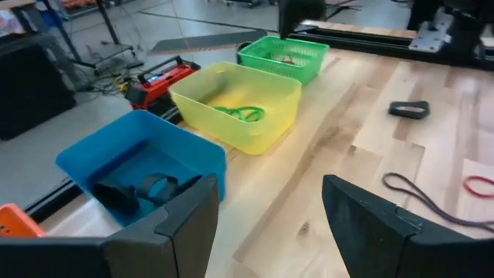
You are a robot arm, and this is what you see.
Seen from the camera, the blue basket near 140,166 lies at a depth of 36.4 centimetres.
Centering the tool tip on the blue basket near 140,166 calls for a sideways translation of 17.0 centimetres left.
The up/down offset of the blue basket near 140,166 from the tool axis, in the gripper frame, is 10.3 centimetres down.
